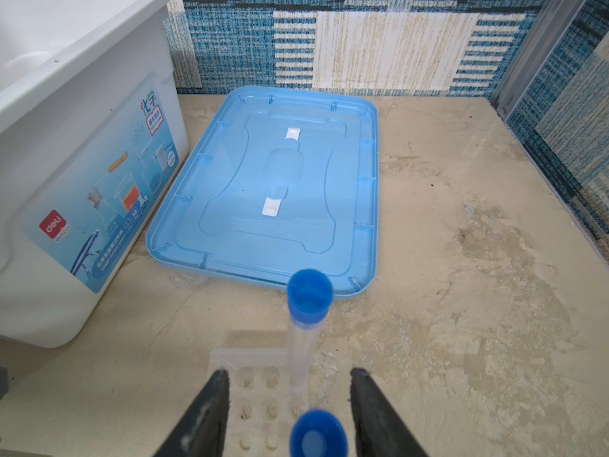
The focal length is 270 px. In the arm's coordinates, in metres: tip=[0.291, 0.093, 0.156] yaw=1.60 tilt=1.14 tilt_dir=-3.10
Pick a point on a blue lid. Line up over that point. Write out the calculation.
Blue lid: pixel (269, 207)
Where the gripper would land: (291, 428)
Error right in the image: about -0.024 m
Error up in the image: about 0.206 m
Image right, in the arm's axes = (cos(yaw), sin(yaw)) = (cos(1.60), sin(1.60)) = (-0.029, 1.000)
Image up, in the arm's axes = (-sin(yaw), cos(yaw)) = (-1.000, -0.029)
Move = error right * image right + error up * image up = -0.024 * (-0.029, 1.000) + 0.206 * (-1.000, -0.029) = (-0.205, -0.030) m
Target = tip + move = (0.291, 0.093) + (-0.205, -0.030) = (0.086, 0.063) m
Distance to move = sqrt((-0.205)^2 + (-0.030)^2) = 0.207 m
Lined up before moving (within 0.02 m)? 0.207 >= 0.02, so no
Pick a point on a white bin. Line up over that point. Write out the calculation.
White bin: pixel (52, 144)
Where the gripper would land: (291, 428)
Error right in the image: about -0.159 m
Error up in the image: about 0.139 m
Image right, in the arm's axes = (cos(yaw), sin(yaw)) = (cos(1.60), sin(1.60)) = (-0.029, 1.000)
Image up, in the arm's axes = (-sin(yaw), cos(yaw)) = (-1.000, -0.029)
Move = error right * image right + error up * image up = -0.159 * (-0.029, 1.000) + 0.139 * (-1.000, -0.029) = (-0.134, -0.163) m
Target = tip + move = (0.291, 0.093) + (-0.134, -0.163) = (0.157, -0.070) m
Distance to move = sqrt((-0.134)^2 + (-0.163)^2) = 0.211 m
Lined up before moving (within 0.02 m)? 0.211 >= 0.02, so no
